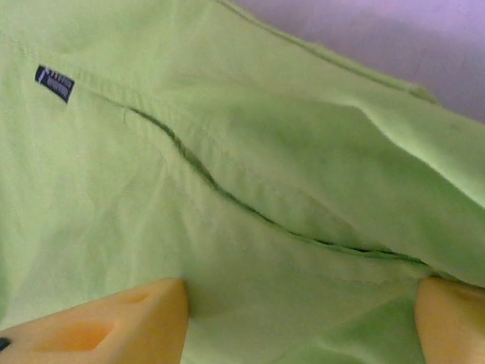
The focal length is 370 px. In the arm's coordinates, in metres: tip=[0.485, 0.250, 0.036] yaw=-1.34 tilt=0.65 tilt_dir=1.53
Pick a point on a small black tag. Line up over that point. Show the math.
Small black tag: pixel (53, 83)
Spot straight below the gripper: (301, 297)
Gap right in the picture: about -0.108 m
Gap up in the picture: about 0.048 m
Picture right, in the arm's axes = (cos(yaw), sin(yaw)) = (cos(-1.34), sin(-1.34)) = (0.229, -0.973)
Picture up, in the arm's axes = (-sin(yaw), cos(yaw)) = (0.973, 0.229)
Move = gap right * picture right + gap up * picture up = -0.108 * (0.229, -0.973) + 0.048 * (0.973, 0.229) = (0.022, 0.116) m
New position = tip + move = (0.485, 0.250) + (0.022, 0.116) = (0.507, 0.366) m
Length of the move = sqrt(0.022^2 + 0.116^2) = 0.118 m
Lined up already (within 0.02 m)? 0.118 >= 0.02, so no
